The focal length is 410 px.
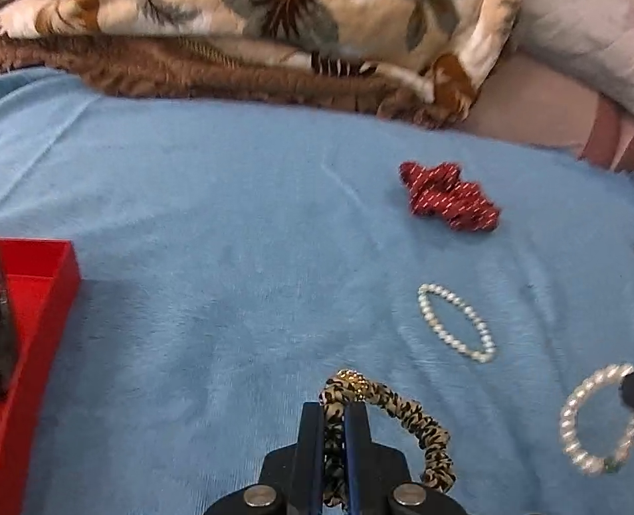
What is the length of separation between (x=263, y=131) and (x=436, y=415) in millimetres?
351

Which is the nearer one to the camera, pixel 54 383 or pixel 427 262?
pixel 54 383

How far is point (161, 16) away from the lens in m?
0.41

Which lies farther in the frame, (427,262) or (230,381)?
(427,262)

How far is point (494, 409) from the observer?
23.2cm

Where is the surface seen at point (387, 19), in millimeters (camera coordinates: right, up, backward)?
(83, 300, -444)

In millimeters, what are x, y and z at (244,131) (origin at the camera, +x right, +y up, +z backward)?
(-80, 142, -438)

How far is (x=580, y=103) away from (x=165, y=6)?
647 mm

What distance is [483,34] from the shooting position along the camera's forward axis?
0.45 m

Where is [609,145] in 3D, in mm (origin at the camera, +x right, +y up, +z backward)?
(542, 232, -607)

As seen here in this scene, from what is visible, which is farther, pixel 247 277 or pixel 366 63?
pixel 366 63

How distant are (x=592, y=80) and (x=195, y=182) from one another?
633 mm

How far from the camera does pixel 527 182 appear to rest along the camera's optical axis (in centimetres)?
48.0

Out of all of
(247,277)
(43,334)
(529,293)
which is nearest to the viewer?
(43,334)

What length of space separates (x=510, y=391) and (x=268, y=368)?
162 mm

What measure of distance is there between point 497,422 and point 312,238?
19.3 centimetres

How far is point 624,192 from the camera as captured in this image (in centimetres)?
55.5

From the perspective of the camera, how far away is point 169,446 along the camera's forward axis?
0.18 metres

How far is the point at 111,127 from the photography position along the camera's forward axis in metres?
0.41

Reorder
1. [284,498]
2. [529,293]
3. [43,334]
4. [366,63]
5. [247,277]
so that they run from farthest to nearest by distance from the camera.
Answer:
[366,63] → [529,293] → [247,277] → [43,334] → [284,498]

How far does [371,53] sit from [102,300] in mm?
433

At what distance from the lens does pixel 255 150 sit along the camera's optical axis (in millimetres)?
411

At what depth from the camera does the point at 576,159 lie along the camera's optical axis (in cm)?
59.9
